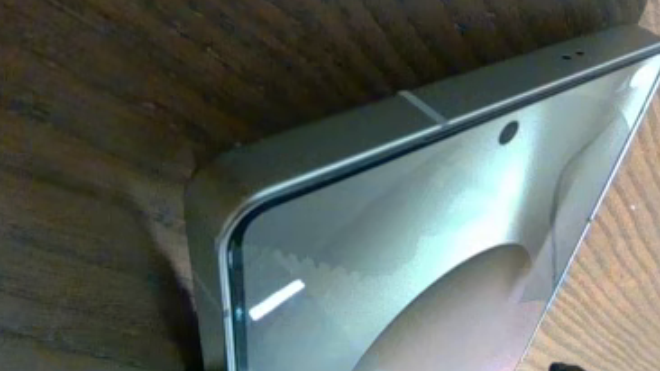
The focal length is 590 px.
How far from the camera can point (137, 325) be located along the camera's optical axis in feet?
0.268

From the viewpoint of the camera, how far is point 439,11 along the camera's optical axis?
2.91 inches

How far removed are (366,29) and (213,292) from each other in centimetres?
3.5

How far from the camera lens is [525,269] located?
4.34 inches

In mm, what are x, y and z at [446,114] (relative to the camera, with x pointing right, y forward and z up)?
(14, 70, 9)

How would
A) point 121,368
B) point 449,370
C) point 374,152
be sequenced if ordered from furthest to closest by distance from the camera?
point 449,370
point 121,368
point 374,152

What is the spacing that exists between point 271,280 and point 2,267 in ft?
0.095

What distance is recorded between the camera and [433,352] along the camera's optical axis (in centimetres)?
10.7

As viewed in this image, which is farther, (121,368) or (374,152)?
(121,368)

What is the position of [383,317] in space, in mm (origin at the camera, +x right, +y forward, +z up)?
(8, 87, -20)

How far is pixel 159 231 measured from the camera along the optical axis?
7.4 cm

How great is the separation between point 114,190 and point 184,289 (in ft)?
0.068

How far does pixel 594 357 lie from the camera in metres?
0.210

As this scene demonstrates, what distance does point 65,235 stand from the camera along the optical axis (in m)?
0.068

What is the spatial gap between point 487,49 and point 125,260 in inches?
2.22

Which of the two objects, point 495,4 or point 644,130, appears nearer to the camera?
point 495,4

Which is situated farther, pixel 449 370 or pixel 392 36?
pixel 449 370

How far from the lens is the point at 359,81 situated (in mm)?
75

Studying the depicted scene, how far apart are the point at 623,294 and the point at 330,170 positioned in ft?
0.520

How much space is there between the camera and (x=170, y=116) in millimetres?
65

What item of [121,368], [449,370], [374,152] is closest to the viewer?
[374,152]

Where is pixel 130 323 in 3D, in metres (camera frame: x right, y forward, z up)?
(-0.026, 0.081, -0.019)

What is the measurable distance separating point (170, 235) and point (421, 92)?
1.43 inches
